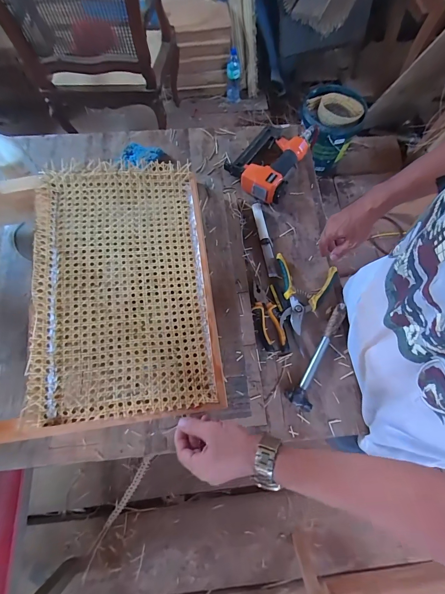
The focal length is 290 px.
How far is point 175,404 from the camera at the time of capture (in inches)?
18.54

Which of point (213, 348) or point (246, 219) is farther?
point (246, 219)

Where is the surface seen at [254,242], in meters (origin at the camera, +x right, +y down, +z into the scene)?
(0.077, -0.129, 0.696)

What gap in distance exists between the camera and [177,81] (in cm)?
166.9

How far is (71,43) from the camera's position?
1.14 m

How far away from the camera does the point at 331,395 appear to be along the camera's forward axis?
0.60 m

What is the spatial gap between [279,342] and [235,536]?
38.08 inches

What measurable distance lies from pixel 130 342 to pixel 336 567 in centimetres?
120.5

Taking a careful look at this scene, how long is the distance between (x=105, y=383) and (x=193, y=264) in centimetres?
26.0

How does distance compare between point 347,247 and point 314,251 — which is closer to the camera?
point 347,247

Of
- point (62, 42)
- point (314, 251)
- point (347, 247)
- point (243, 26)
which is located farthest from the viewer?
point (243, 26)

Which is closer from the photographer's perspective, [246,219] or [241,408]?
[241,408]

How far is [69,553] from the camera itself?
109.1cm

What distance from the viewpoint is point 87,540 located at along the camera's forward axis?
1110 mm

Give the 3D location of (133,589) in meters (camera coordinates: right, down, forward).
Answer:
(-0.329, 1.074, 1.071)

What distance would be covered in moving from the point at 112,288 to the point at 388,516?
0.49 m

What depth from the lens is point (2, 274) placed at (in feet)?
2.15

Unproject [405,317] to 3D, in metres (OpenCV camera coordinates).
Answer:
(0.187, 0.020, 0.298)

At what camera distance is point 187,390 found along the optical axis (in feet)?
1.59

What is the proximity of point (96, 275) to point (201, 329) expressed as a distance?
21.4 cm

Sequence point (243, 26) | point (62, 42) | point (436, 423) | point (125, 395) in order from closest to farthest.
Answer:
point (436, 423), point (125, 395), point (62, 42), point (243, 26)

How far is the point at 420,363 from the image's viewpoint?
292mm

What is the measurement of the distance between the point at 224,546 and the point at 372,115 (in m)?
2.30
